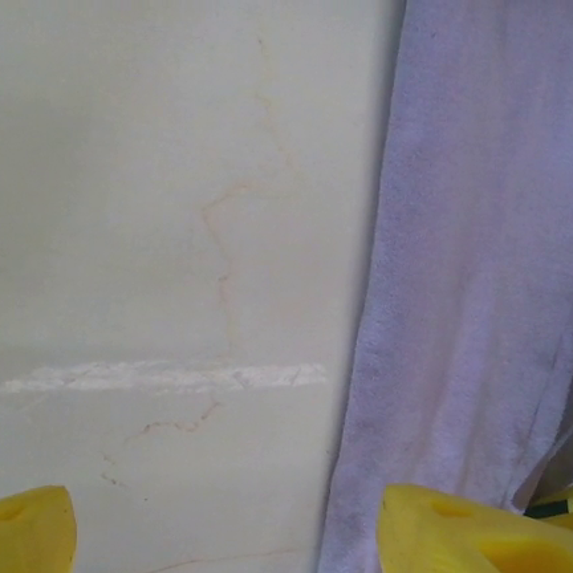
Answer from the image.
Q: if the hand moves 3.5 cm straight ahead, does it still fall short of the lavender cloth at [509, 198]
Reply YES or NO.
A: YES.
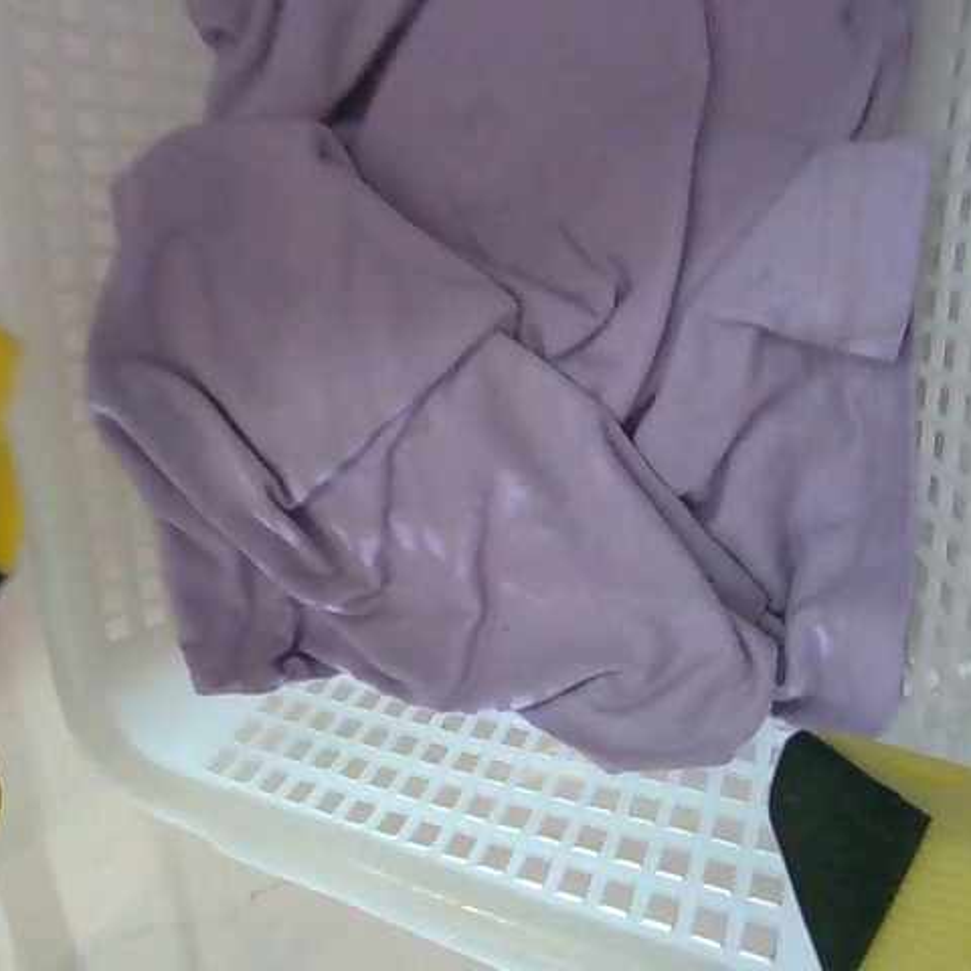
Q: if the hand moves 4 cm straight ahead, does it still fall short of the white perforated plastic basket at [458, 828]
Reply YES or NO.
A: YES.
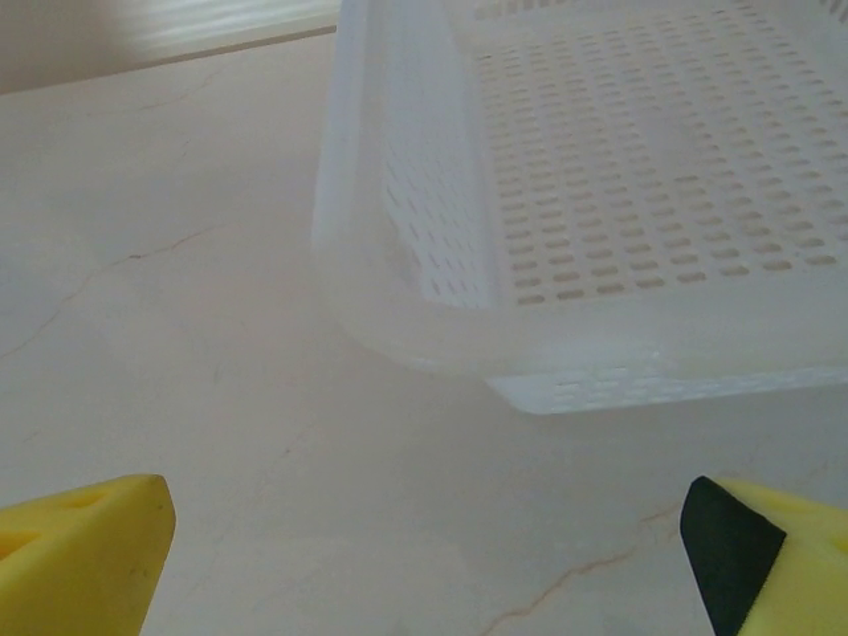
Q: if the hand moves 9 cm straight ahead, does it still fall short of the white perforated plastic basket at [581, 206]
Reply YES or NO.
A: YES.
